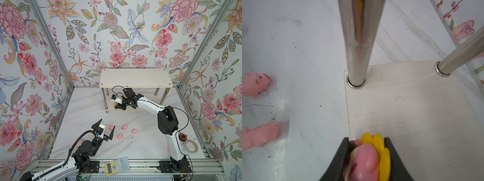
- spatial distance the chrome leg @ [359, 47] to the spot at [318, 34]: 236 millimetres
- the chrome leg @ [359, 47] camera distance: 80 millimetres
- 3D distance between the spot at [265, 82] and the spot at [311, 73]: 81 millimetres
- depth at the spot at [283, 72]: 222 millimetres
- the spot at [481, 36] camera depth: 115 millimetres
- estimated depth of the spot at [265, 82]: 198 millimetres
